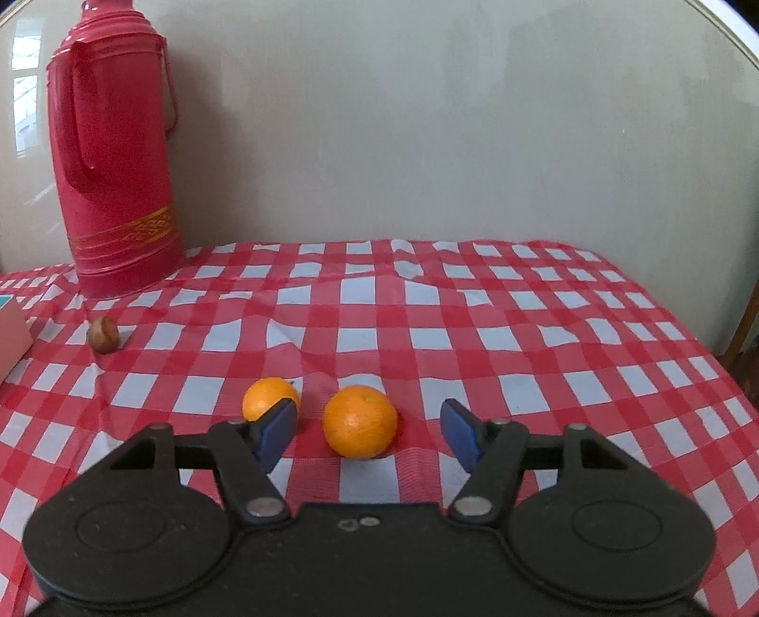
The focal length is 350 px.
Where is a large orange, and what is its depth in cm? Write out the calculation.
Location: (359, 423)
Endpoints: (322, 422), (397, 422)
Size in pixels = 397 - 322 = 75 px
Real size ≈ 3.8 cm
Distance = focal length · real size / size in pixels = 350 · 3.8 / 75 = 17.7 cm
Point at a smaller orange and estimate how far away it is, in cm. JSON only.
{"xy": [267, 390], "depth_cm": 18.4}
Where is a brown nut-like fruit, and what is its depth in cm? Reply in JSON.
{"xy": [104, 331], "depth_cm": 23.2}
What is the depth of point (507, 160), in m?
0.407
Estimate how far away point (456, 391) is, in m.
0.225
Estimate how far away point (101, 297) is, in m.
0.314
